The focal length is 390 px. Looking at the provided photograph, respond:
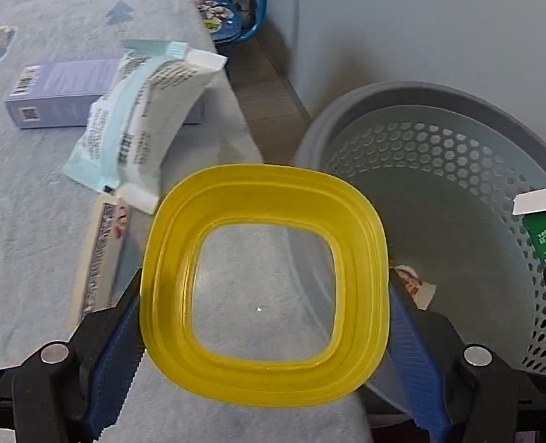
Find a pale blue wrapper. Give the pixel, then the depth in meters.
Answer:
[144, 123], 0.212 meters

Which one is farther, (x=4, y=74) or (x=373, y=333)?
(x=4, y=74)

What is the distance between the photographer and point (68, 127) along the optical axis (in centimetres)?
25.6

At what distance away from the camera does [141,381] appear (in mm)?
175

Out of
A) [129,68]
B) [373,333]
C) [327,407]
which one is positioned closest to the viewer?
[373,333]

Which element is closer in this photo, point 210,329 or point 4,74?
point 210,329

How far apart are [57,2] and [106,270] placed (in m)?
0.367

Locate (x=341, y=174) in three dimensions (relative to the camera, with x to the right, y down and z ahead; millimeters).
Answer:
(56, -39, 316)

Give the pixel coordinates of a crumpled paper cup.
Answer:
(416, 287)

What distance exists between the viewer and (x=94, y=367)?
0.073 meters

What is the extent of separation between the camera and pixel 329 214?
125 millimetres

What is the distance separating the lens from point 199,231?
0.122 m

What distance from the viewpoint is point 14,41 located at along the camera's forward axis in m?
0.311

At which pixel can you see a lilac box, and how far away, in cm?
(62,95), 23.0 cm

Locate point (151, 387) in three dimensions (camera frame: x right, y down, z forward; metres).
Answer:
(-0.059, 0.084, 0.174)

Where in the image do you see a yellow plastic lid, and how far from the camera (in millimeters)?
(264, 284), 212 millimeters

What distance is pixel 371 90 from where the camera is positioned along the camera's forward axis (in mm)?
267

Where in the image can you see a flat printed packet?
(103,256)

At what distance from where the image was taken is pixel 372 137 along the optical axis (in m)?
0.311

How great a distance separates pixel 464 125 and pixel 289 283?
22.4 centimetres

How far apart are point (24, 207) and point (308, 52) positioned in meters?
0.785

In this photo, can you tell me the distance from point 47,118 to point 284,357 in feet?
0.758

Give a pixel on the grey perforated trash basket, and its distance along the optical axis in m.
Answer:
(454, 161), 0.340 m
